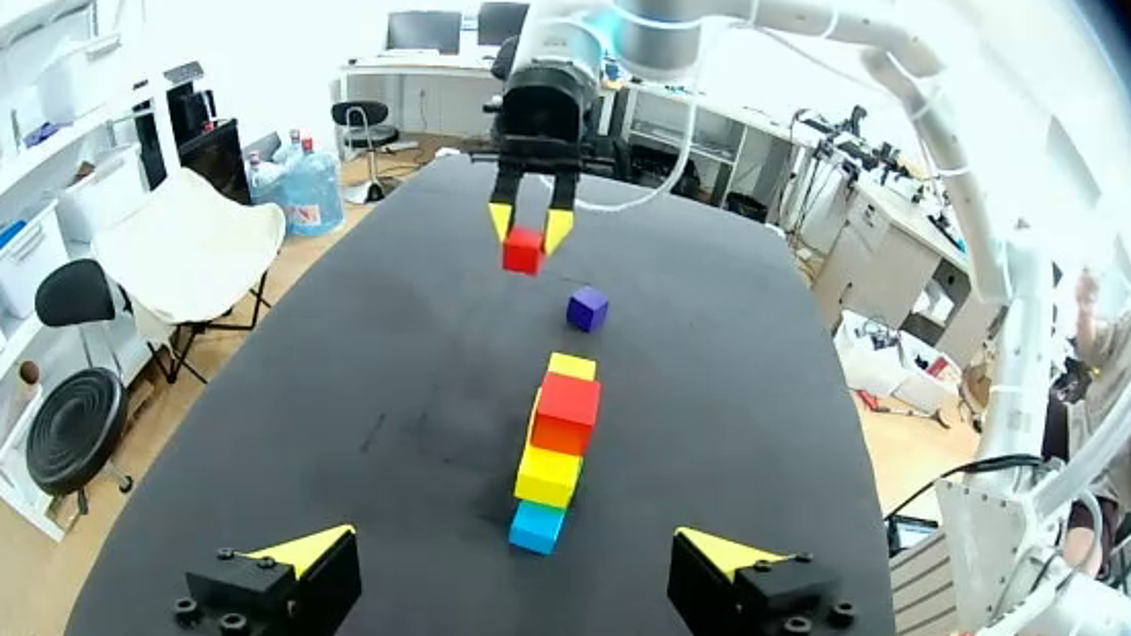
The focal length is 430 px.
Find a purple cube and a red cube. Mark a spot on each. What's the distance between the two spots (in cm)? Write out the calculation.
Purple cube: at (586, 310), depth ≈ 42.3 cm
Red cube: at (567, 399), depth ≈ 22.3 cm
Offset in the image plane ≈ 8.9 cm
Depth offset = 42.3 - 22.3 = 20.0 cm
Total distance = sqrt(offset in the image plane^2 + depth offset^2) = sqrt(8.9^2 + 20.0^2) = 21.9 cm
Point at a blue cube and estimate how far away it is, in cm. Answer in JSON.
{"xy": [536, 526], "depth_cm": 26.4}
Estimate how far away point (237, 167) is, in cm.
138.6
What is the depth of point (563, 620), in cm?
25.0
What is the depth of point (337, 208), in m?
1.951
